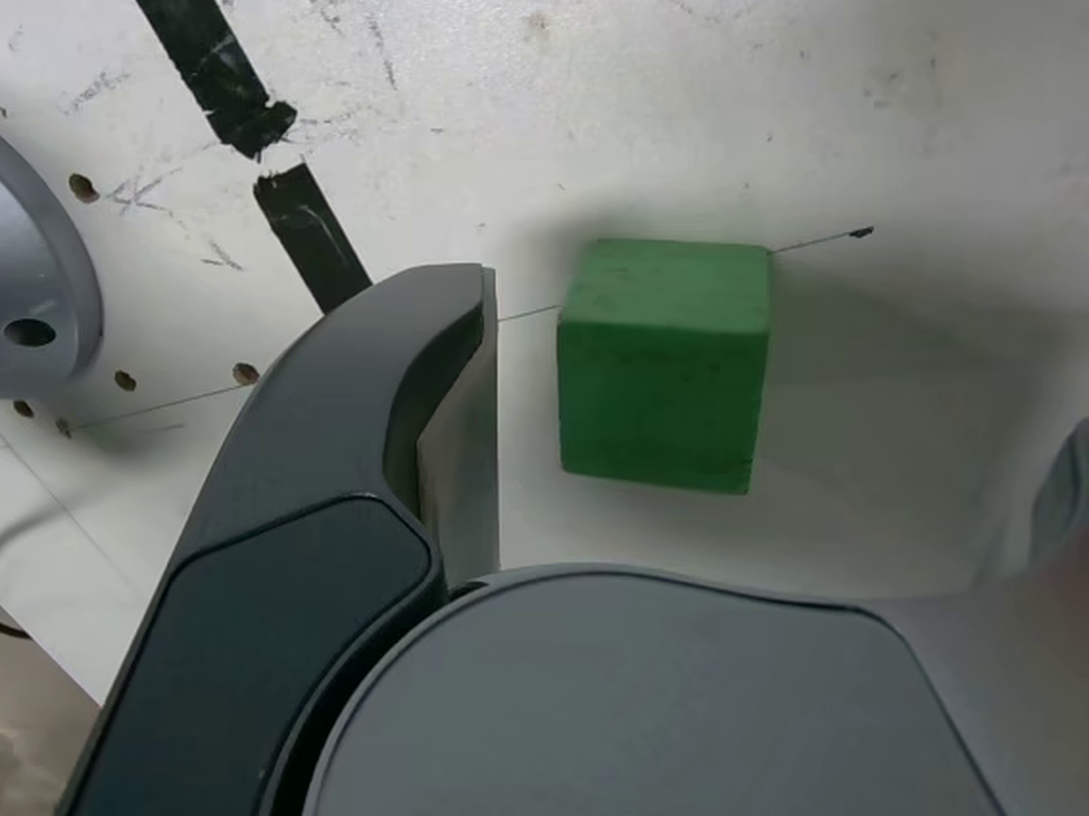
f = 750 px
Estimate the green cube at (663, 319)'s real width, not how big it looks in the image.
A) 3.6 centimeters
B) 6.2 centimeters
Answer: A
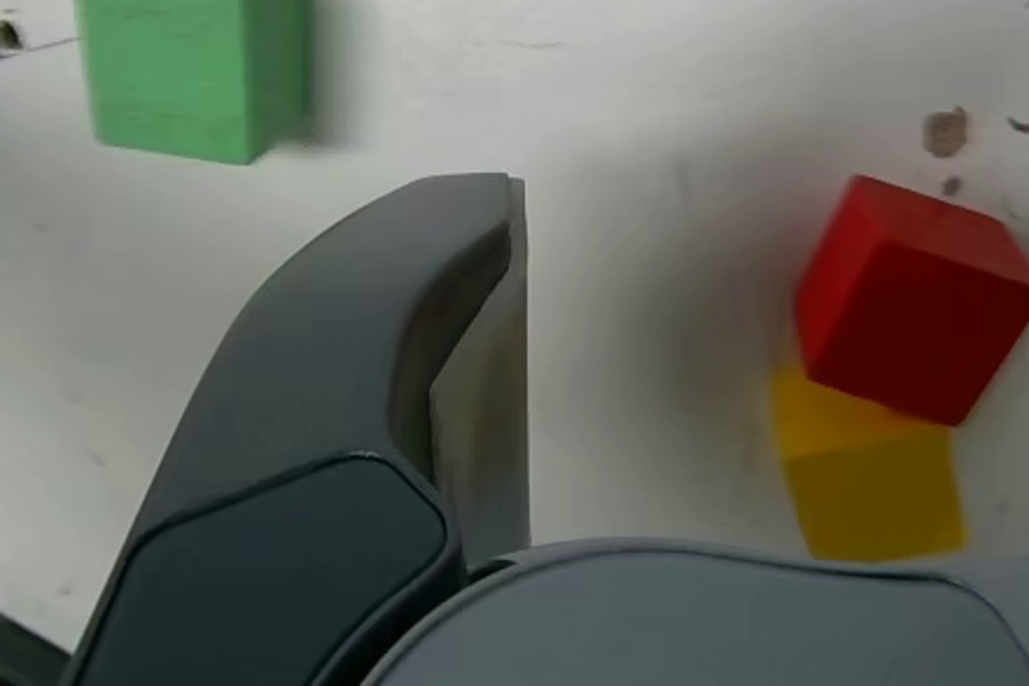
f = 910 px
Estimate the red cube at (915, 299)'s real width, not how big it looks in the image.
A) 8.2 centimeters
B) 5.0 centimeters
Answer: B
